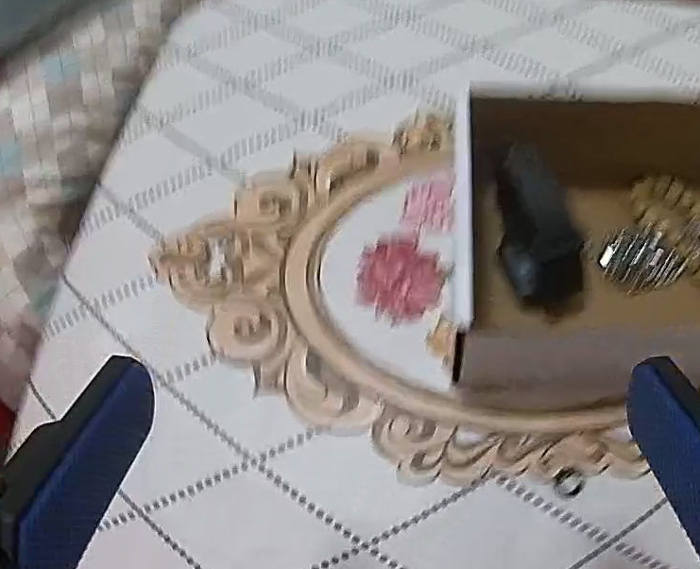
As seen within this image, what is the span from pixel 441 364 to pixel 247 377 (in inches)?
3.60

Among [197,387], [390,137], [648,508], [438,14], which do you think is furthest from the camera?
[438,14]

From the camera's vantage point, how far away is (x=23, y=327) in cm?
32.7

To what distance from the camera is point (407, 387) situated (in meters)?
0.26

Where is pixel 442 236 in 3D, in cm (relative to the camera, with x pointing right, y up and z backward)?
(4.8, 2.4, -29.6)

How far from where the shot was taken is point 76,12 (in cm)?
39.5

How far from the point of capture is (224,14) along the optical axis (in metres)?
0.41

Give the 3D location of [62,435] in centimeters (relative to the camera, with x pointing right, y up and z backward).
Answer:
(-4.7, -2.6, -8.6)

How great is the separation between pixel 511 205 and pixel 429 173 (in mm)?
71

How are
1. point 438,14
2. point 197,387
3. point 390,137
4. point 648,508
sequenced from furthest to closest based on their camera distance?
point 438,14
point 390,137
point 197,387
point 648,508

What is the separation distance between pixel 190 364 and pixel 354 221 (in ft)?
0.37

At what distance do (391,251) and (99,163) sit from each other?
237 mm

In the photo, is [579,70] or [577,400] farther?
[579,70]

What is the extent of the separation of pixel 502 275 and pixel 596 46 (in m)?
0.19

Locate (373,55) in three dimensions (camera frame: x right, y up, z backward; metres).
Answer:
(0.015, 0.151, -0.364)

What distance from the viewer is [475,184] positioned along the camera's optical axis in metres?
0.30

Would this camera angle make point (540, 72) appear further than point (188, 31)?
No

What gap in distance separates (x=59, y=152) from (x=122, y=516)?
249 mm

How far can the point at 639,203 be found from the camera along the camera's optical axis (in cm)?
27.9

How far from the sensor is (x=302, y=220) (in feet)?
1.02

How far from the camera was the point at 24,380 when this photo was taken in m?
0.35

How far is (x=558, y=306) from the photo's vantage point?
26.9cm
